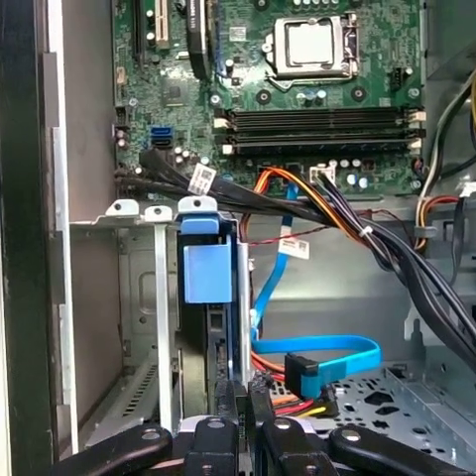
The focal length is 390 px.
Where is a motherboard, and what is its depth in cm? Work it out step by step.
Pixel: (239, 86)
Edge pixels: (115, 99), (421, 99)
Size in the image = 421 - 115 = 306 px
Real size ~ 24.3 cm
Distance from the camera = focal length * real size / size in the image = 390 * 24.3 / 306 = 31.0 cm
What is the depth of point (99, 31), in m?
0.29
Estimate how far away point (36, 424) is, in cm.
16.4
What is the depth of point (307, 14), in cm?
30.7
